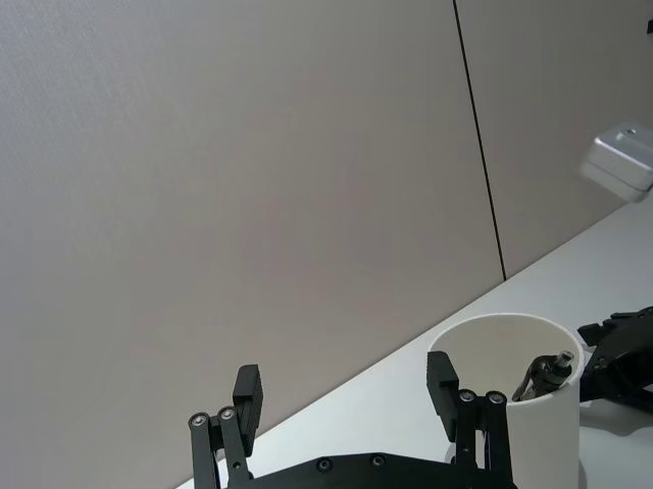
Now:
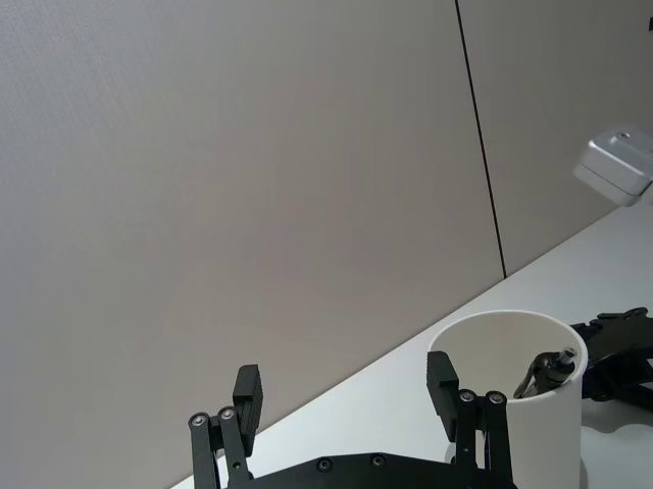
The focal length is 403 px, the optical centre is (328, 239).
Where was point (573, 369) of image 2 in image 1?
[571, 372]
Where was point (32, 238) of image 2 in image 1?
[35, 242]
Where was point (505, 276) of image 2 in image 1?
[505, 278]
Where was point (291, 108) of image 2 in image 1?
[291, 112]
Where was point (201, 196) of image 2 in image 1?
[202, 199]
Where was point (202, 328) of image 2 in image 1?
[203, 331]
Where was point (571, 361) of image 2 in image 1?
[568, 364]
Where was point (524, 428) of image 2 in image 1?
[523, 430]
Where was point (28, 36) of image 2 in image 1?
[31, 43]
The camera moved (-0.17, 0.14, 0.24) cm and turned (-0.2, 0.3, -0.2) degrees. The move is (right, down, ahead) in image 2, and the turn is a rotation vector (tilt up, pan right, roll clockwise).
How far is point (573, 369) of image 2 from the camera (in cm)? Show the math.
Same point in image 1: (571, 372)
Lens distortion: small
Without the rotation = (571, 372) rotated by (0.2, -0.3, 0.2) degrees = (567, 371)
Disparity in x = 567 − 573 = -6 px, too small to triangulate
Depth by eye ≈ 22.5 cm
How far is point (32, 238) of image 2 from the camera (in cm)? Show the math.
Same point in image 1: (35, 242)
Lens distortion: small
Without the rotation = (35, 242) rotated by (0.2, -0.3, 0.2) degrees = (32, 240)
Disparity in y = 240 − 238 = 2 px, too small to triangulate
Depth by eye ≈ 29.2 cm
